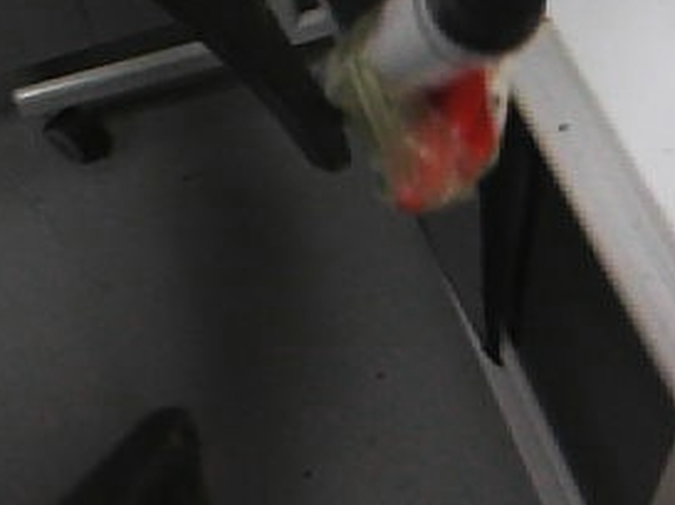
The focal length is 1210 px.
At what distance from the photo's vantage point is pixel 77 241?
4.325 ft

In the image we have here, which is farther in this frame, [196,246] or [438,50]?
[196,246]

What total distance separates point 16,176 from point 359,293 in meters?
0.407

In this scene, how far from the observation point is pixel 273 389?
3.982 ft

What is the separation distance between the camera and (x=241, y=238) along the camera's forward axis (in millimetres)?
1286

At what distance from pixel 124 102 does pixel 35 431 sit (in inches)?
14.65

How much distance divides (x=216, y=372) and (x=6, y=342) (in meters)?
0.222

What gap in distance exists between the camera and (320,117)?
0.704ft

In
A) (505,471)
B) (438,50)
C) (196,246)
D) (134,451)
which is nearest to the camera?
(134,451)

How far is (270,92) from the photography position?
21.4cm

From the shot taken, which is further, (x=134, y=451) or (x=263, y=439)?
(x=263, y=439)

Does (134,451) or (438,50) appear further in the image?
(438,50)

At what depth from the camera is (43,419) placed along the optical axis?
1.245 meters

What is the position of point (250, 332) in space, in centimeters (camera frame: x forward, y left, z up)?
(124.3, 8.6, -8.0)

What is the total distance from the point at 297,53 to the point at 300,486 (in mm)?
983

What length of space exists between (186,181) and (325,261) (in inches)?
7.23

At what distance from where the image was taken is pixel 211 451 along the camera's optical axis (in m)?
1.198

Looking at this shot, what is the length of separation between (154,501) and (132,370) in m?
1.172

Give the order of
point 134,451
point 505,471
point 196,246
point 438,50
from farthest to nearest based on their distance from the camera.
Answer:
point 196,246, point 505,471, point 438,50, point 134,451

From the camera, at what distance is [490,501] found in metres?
1.118

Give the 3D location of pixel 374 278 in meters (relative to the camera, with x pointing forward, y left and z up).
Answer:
(1.235, -0.038, -0.026)

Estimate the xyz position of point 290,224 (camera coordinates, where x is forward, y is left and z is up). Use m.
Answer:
(1.281, 0.049, 0.030)

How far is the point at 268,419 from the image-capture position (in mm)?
1202
